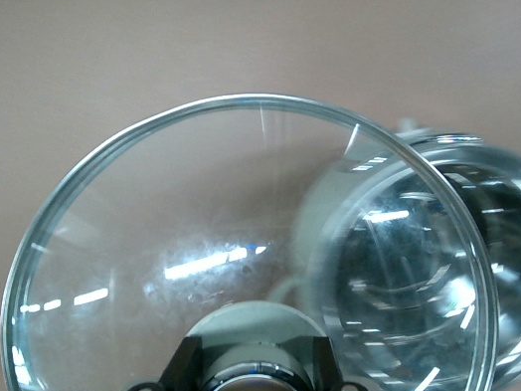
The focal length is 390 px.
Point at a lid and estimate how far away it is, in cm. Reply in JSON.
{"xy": [210, 226], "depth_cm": 38.2}
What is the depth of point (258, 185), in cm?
37.8
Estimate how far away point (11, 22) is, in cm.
37.6
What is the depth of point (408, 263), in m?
0.257
